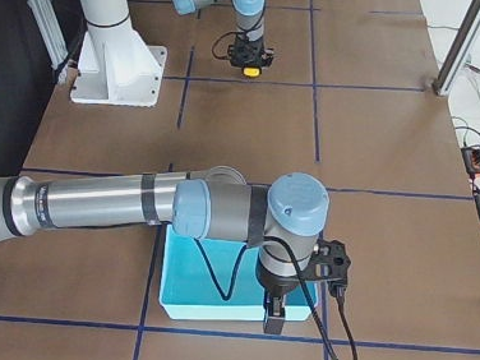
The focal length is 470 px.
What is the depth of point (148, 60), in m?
1.436
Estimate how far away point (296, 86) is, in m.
1.464
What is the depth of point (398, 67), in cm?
151.9
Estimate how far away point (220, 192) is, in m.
0.590
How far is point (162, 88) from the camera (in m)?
1.447
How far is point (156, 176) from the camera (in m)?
0.727
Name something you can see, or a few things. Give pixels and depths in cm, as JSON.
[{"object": "turquoise plastic bin", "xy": [202, 280], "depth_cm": 107.3}]
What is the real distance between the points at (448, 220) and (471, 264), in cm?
12.6
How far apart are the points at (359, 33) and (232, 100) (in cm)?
54.6
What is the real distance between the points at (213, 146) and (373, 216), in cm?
46.9
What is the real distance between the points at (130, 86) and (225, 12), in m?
0.497
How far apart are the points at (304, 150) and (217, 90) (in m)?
0.345
